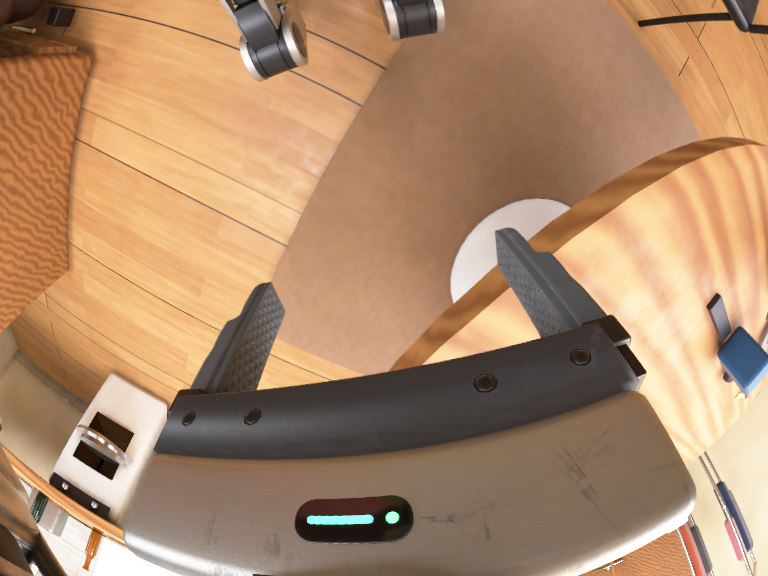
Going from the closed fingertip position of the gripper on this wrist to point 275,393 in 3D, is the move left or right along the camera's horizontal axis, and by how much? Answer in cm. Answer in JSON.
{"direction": "left", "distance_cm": 2.5}

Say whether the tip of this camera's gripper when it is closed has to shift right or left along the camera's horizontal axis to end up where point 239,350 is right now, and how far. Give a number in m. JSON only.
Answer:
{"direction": "left", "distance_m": 0.055}

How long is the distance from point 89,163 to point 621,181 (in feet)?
5.092

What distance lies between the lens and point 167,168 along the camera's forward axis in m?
0.871

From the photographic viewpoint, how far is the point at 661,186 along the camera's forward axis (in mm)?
177

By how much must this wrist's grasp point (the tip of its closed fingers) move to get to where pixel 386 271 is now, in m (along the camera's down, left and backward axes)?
(-0.049, -0.009, -0.937)

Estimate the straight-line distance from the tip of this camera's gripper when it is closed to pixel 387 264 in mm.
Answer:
925

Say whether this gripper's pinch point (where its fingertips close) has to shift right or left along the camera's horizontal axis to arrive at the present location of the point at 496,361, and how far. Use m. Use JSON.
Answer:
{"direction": "right", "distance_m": 0.023}

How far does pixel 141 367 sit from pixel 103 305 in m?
0.427

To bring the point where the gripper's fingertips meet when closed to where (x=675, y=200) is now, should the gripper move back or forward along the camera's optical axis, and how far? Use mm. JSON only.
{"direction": "forward", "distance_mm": 25}

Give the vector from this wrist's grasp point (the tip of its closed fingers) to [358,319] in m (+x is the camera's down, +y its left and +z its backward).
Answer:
(0.126, 0.096, -1.044)

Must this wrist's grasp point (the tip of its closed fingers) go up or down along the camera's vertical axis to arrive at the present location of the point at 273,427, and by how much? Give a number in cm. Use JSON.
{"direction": "down", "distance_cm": 3.6}

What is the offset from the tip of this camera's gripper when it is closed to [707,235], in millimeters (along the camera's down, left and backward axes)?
(-44, -314, -40)

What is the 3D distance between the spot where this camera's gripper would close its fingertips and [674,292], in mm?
301

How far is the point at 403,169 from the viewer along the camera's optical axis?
2.970 feet

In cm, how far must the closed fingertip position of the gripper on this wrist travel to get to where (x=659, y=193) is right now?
23.1

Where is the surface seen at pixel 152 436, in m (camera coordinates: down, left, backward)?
(0.844, 1.316, -1.341)

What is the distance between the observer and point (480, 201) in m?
0.958

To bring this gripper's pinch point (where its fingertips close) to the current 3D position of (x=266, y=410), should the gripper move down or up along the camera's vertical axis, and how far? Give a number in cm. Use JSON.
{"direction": "down", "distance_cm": 3.4}

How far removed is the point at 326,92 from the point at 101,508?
1989 mm
